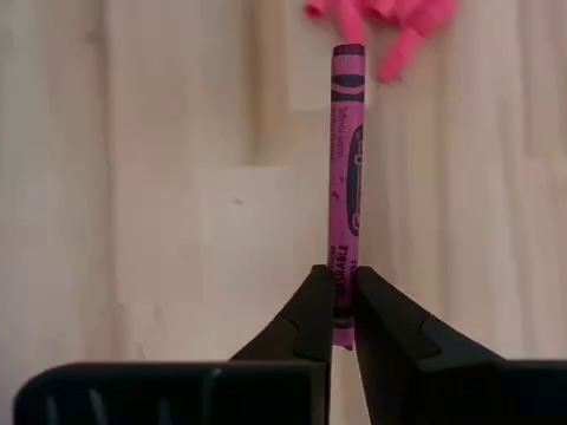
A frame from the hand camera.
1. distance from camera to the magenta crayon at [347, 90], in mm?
95 mm
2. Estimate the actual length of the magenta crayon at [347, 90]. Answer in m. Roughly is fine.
0.08 m
